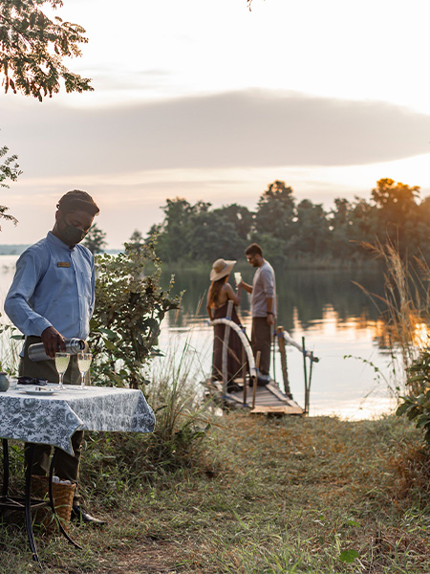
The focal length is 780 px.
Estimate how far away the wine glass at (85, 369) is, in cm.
371.7
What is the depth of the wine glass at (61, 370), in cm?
360.5
